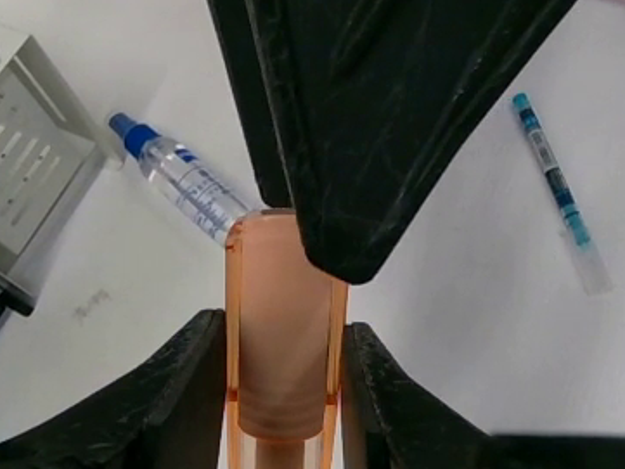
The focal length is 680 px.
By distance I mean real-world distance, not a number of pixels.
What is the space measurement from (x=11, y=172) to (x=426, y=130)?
1.085 ft

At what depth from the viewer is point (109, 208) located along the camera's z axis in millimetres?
451

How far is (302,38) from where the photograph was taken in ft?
0.346

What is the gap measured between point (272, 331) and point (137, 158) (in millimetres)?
334

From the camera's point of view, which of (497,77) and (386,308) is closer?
(497,77)

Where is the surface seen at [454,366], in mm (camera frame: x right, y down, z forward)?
(80, 74, 380)

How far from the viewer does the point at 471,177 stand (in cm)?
43.1

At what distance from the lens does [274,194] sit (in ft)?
0.476

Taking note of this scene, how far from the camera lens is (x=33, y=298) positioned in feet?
1.402

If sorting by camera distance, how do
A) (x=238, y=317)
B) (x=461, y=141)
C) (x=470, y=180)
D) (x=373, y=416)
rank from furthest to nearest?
(x=470, y=180), (x=238, y=317), (x=461, y=141), (x=373, y=416)

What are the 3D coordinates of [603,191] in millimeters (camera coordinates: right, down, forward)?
(178, -26, 417)

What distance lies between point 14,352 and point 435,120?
0.376 metres

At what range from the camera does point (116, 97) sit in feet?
1.610

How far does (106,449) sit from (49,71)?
33.9 cm

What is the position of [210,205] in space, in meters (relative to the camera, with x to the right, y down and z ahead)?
(-0.062, -0.018, 0.412)

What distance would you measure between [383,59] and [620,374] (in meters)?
0.322

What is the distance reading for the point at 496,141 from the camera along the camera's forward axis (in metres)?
0.440

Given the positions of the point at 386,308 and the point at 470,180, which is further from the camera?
the point at 470,180

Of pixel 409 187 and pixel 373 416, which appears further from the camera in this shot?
pixel 409 187

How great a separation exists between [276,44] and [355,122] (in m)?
0.017

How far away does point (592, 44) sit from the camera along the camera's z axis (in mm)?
466

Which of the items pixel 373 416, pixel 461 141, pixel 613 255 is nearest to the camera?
pixel 373 416

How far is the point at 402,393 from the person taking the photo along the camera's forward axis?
0.338 feet
